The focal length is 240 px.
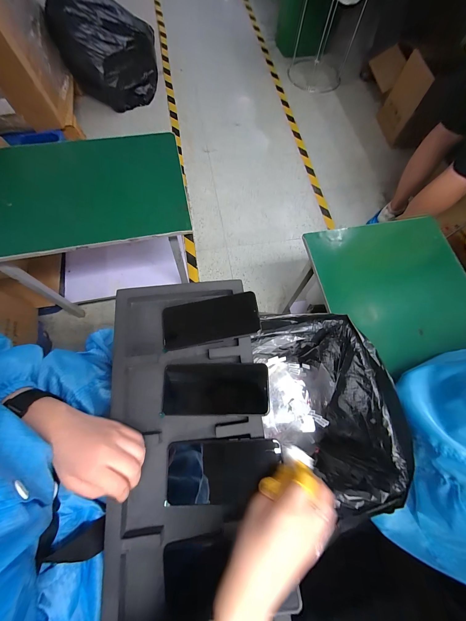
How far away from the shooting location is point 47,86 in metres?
1.19

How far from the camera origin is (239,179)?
1423mm

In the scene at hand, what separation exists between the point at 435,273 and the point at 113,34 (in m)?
2.08

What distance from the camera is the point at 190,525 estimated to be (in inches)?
13.15

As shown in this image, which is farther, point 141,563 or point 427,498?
point 427,498

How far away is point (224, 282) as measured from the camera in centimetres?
43.9

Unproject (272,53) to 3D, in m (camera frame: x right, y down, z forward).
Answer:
(0.310, -2.012, 1.914)

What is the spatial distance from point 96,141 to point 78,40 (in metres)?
1.14

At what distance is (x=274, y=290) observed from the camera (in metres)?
1.20

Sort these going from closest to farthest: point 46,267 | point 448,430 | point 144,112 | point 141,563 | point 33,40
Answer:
1. point 141,563
2. point 448,430
3. point 46,267
4. point 33,40
5. point 144,112

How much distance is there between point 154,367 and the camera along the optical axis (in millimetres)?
407

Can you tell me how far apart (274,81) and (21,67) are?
1540 millimetres

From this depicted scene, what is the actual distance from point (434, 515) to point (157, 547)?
0.44m

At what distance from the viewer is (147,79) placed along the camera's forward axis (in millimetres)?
1600

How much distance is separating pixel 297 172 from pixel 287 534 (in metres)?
1.63

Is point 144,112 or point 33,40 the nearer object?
point 33,40

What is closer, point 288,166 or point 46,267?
point 46,267

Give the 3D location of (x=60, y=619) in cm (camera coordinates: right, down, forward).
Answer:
(-20.4, 36.6, 29.0)

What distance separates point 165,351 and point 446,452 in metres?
0.46

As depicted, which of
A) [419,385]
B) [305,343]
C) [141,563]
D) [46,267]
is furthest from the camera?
[46,267]

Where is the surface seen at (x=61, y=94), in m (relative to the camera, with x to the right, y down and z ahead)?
(-0.924, -1.165, 1.316)

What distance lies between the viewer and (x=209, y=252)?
1.25 m

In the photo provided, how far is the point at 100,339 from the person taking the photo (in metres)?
0.50
